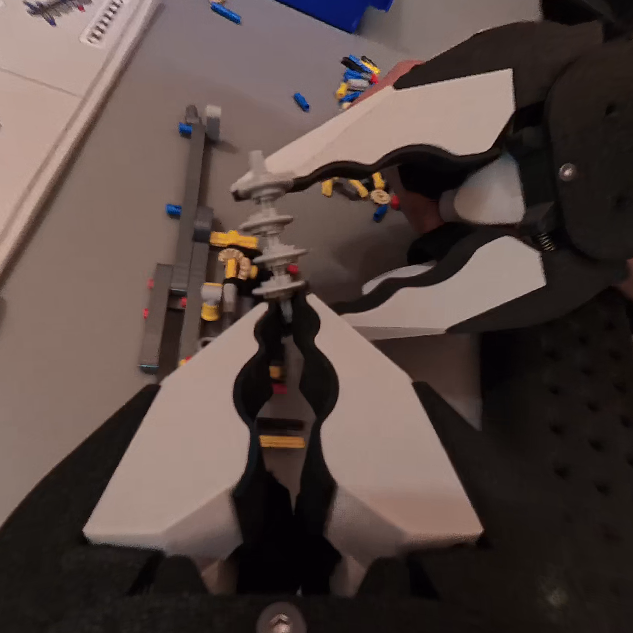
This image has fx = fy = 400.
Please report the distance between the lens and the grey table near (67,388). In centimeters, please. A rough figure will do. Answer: About 16 centimeters from the camera.
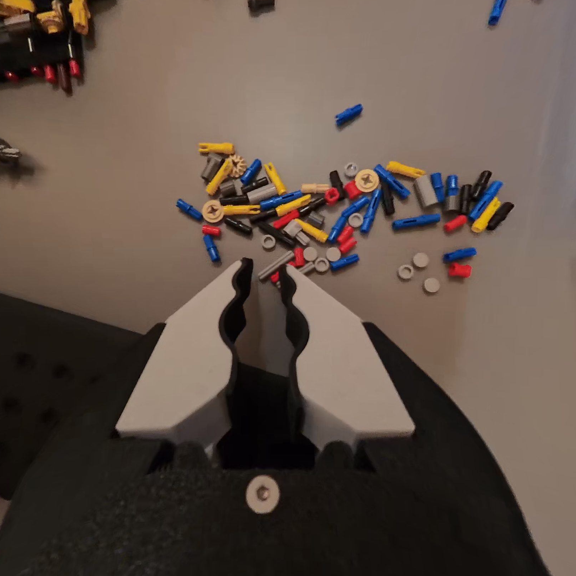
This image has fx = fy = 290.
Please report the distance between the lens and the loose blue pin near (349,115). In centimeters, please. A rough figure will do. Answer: About 17 centimeters from the camera.
